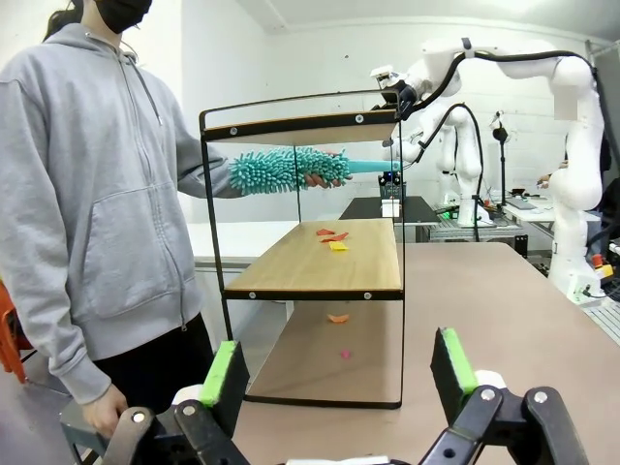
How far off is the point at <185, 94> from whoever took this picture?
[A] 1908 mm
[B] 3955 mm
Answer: [A] 1908 mm
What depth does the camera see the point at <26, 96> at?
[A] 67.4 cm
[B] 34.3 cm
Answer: [B] 34.3 cm
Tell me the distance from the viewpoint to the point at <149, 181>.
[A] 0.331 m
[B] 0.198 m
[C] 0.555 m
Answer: [C] 0.555 m
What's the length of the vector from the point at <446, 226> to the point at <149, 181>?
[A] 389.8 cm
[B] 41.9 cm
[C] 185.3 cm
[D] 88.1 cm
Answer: [C] 185.3 cm
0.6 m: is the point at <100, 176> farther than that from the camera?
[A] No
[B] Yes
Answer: [A] No
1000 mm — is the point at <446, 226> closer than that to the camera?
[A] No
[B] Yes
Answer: [A] No
